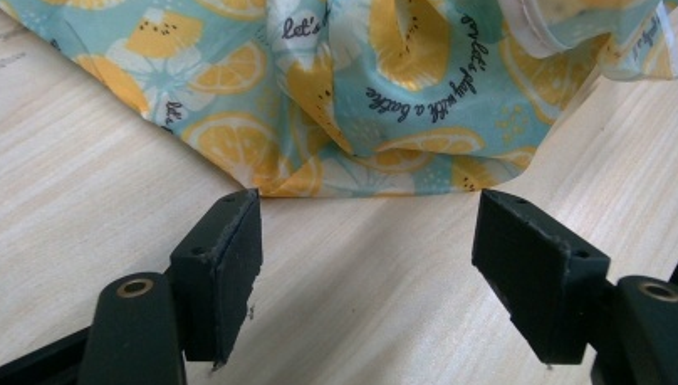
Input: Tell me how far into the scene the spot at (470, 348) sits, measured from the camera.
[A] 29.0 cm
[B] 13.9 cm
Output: [B]
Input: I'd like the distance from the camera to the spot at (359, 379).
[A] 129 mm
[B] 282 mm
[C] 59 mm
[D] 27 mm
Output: [A]
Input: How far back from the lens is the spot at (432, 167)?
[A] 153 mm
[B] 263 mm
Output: [A]
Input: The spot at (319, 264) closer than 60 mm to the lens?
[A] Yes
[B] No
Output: [B]
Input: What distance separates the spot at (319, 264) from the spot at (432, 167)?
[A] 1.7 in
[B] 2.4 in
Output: [B]
